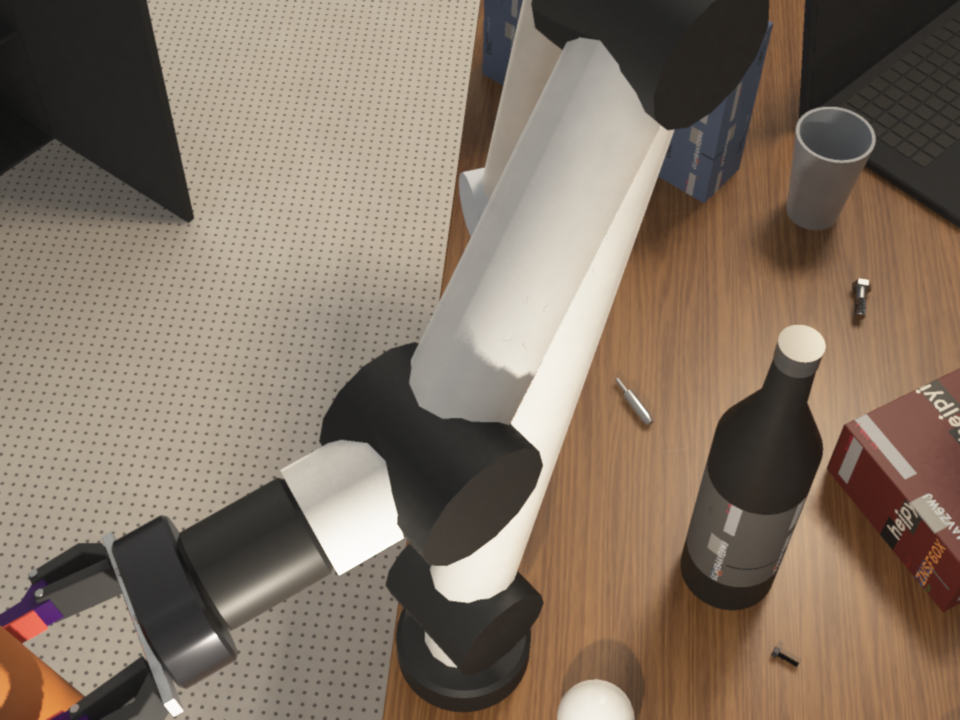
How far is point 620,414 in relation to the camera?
1224 mm

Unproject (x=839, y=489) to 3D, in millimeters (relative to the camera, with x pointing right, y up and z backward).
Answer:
(303, -109, -1182)

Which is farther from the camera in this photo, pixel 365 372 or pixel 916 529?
pixel 916 529

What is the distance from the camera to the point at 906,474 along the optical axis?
111.1cm

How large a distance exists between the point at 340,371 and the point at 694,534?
4.021ft

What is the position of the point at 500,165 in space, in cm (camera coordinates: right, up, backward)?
(1.6, 14.9, -107.6)

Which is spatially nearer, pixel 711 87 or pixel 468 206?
pixel 711 87

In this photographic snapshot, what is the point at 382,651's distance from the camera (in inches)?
76.70

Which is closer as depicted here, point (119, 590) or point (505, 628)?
point (119, 590)

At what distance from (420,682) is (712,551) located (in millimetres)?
239

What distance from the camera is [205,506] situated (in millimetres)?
2081

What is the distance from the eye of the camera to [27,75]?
241.4 cm

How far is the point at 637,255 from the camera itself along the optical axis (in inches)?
52.47

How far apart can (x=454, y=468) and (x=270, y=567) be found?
0.101 meters

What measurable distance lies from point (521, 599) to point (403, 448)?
32.5 centimetres

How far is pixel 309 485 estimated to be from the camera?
681 mm

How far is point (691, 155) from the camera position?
1.341 meters
